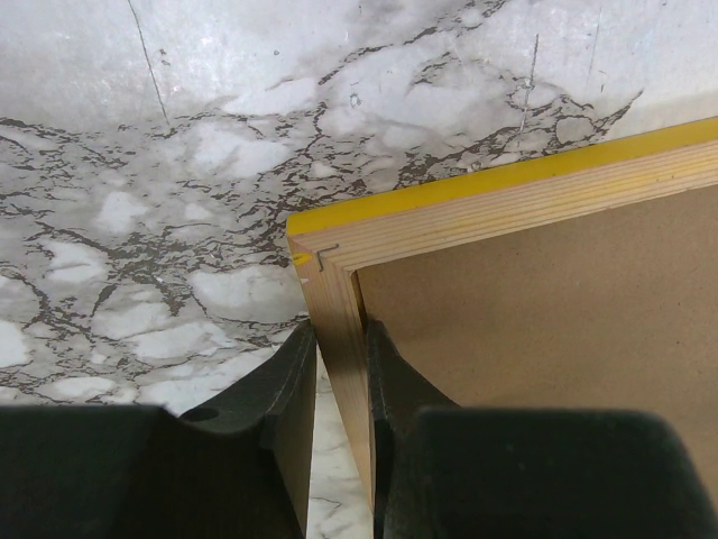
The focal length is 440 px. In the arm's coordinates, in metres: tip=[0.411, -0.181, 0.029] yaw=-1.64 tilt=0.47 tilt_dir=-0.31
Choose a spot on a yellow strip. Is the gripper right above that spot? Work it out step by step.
Yellow strip: pixel (691, 134)
Spot straight below the gripper: (342, 330)
Gap right in the image: about 0.112 m
Gap up in the image: about 0.063 m
Image right, in the arm's axes = (cos(yaw), sin(yaw)) = (cos(-1.64), sin(-1.64)) = (-0.069, -0.998)
Image up, in the arm's axes = (-sin(yaw), cos(yaw)) = (0.998, -0.069)
Move = gap right * image right + gap up * image up = 0.112 * (-0.069, -0.998) + 0.063 * (0.998, -0.069) = (0.055, -0.116) m
Goal = tip + move = (0.411, -0.181) + (0.055, -0.116) = (0.466, -0.297) m
Length of the move = sqrt(0.055^2 + (-0.116)^2) = 0.128 m
Lined up (within 0.02 m)? 0.128 >= 0.02, so no
